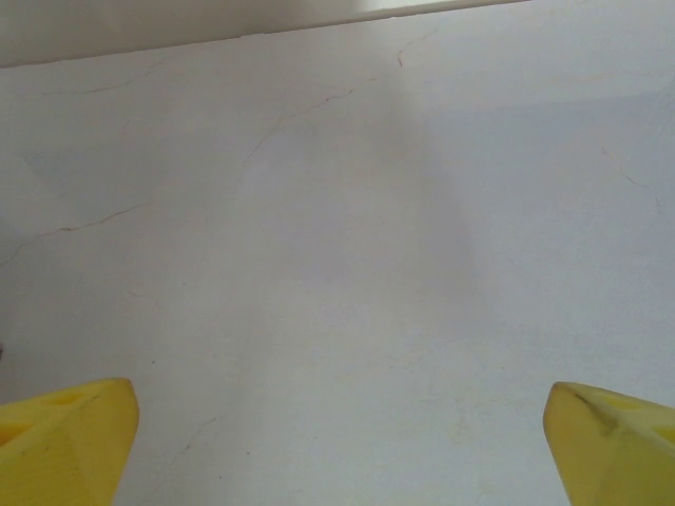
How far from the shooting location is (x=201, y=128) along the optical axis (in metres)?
0.30

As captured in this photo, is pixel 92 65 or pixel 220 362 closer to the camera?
pixel 220 362

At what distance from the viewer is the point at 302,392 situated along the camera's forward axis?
165 mm

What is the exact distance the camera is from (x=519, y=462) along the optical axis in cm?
13.9

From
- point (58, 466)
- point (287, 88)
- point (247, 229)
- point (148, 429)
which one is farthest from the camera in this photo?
point (287, 88)

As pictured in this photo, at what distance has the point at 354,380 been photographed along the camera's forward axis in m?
0.17

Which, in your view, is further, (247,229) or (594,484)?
(247,229)

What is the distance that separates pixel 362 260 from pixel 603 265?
107 mm

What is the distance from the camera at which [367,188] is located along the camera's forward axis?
0.23m

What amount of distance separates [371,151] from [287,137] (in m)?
0.06

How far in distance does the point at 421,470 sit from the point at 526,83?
0.25 metres

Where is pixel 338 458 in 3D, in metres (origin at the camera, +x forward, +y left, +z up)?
(0.148, -0.001, -0.074)

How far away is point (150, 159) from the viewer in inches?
11.19

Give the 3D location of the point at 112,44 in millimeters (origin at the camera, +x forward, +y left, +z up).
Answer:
(424, 231, 216)

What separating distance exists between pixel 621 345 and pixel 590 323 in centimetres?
1.3

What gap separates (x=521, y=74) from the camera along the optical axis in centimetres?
28.3

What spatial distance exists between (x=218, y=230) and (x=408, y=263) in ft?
0.35

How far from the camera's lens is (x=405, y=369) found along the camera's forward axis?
0.17m

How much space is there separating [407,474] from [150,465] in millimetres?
96

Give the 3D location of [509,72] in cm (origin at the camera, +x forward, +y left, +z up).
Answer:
(28.7, -12.2, 12.6)

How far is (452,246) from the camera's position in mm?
200

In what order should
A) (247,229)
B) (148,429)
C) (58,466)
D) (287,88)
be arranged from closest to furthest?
(58,466) → (148,429) → (247,229) → (287,88)
